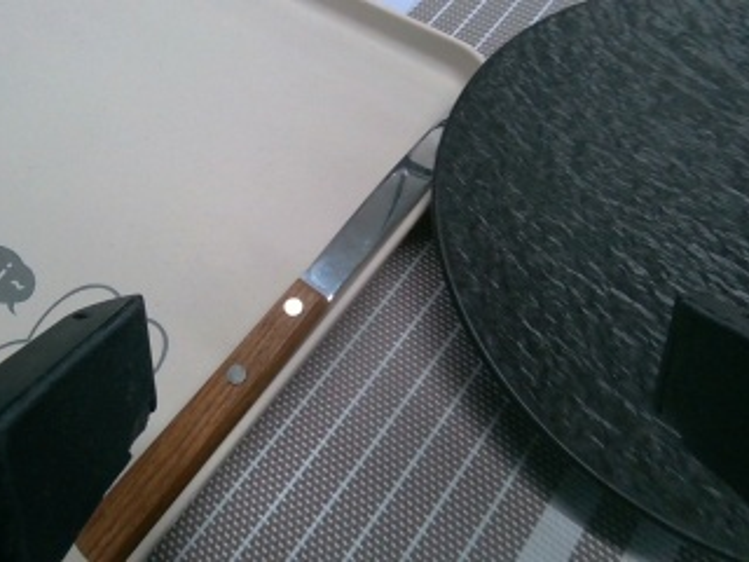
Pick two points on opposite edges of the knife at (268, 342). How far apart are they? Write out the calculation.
Real size ~ 1.4 cm
Endpoints: (254, 330), (288, 359)
Apparent size = sqrt((288 - 254)**2 + (359 - 330)**2) = 45 px
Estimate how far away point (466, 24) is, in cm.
23.2
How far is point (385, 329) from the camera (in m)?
0.17
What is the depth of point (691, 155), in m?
0.18
